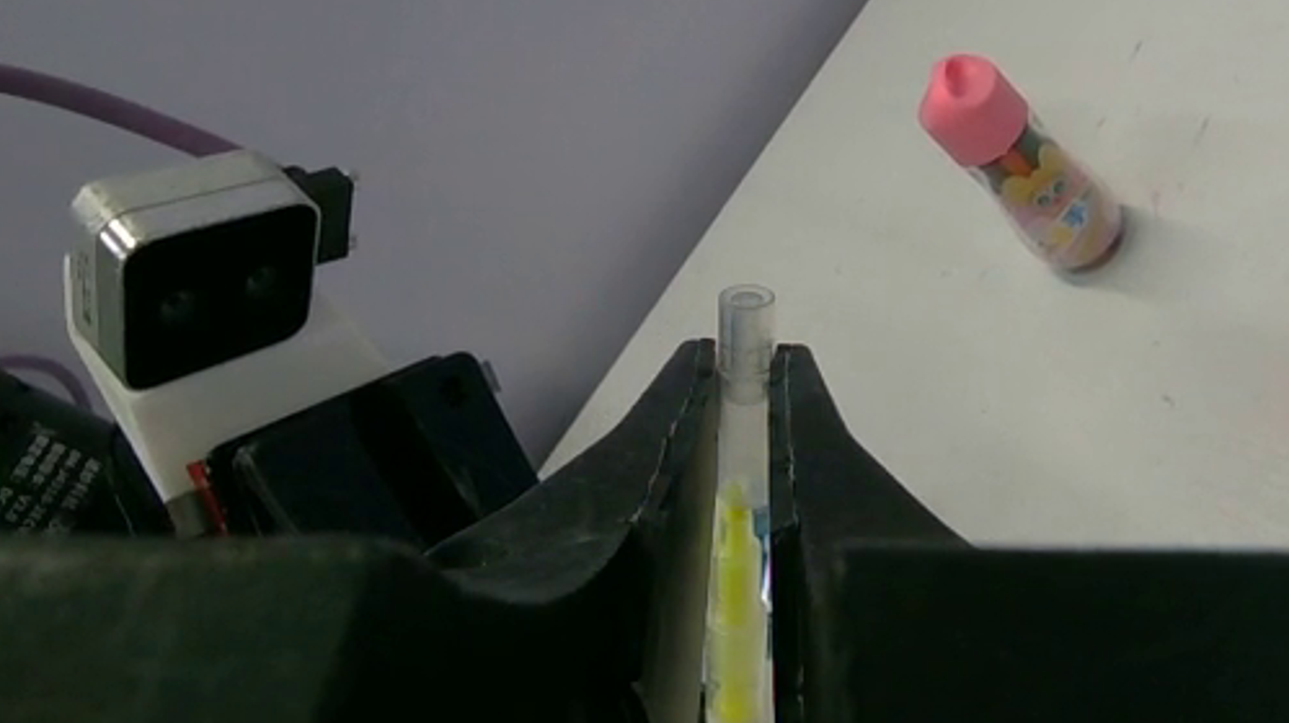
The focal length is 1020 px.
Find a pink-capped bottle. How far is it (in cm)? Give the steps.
Position in the image: (977, 117)
Opposite edges: (990, 191), (1050, 137)
Apparent span = √((1050 − 990)² + (191 − 137)²) = 81 px
Physical span ≈ 3.6 cm
Depth = focal length × physical span / apparent span = 1020 × 3.6 / 81 = 45.3 cm
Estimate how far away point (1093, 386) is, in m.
0.46
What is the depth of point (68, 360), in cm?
60.9
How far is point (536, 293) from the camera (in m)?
0.77
